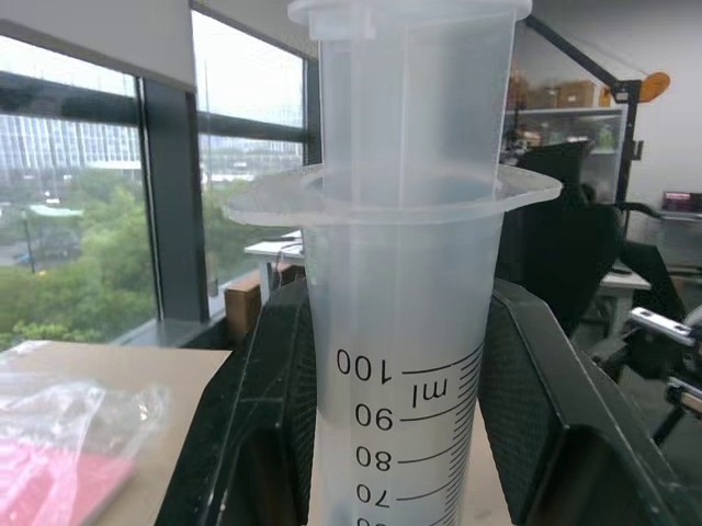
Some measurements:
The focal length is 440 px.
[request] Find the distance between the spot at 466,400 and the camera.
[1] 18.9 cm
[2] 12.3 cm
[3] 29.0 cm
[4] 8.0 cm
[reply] 4
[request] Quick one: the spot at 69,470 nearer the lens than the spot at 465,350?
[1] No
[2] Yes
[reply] 1
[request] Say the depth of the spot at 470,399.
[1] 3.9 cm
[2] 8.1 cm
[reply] 2
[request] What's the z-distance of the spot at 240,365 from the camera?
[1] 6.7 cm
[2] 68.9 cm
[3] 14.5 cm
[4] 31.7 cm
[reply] 1
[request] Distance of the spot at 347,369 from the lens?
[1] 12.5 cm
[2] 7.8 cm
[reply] 2
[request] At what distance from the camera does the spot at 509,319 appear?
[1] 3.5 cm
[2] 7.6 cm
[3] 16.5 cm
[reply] 2
